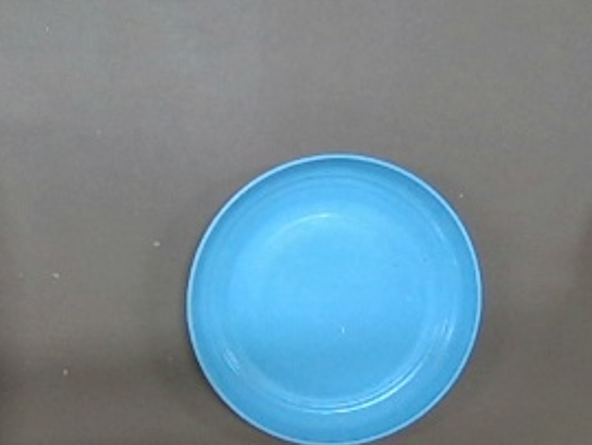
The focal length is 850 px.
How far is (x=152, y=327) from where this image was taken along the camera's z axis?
0.583 meters

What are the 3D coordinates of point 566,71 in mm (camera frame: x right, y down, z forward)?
(181, -101, 614)

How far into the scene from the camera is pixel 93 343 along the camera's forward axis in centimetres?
57.7

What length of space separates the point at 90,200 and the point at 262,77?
0.142 metres

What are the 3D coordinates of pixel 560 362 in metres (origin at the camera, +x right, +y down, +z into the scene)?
(0.186, 0.101, 0.627)

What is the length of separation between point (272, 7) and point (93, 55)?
0.407 ft

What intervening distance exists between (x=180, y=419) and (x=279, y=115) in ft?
0.731

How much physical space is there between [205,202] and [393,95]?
5.77 inches

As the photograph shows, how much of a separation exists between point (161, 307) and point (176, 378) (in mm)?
51

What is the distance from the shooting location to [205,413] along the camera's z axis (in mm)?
592

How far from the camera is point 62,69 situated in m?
0.564

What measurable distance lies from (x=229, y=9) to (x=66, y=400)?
0.950 ft

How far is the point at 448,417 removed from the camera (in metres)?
0.617

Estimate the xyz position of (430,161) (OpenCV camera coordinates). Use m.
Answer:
(0.090, -0.041, 0.604)

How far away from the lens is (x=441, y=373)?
595mm

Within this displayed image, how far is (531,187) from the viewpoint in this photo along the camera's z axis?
24.25 inches

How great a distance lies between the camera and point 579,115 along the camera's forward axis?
618mm

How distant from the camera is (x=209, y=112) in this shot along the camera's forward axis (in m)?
0.580
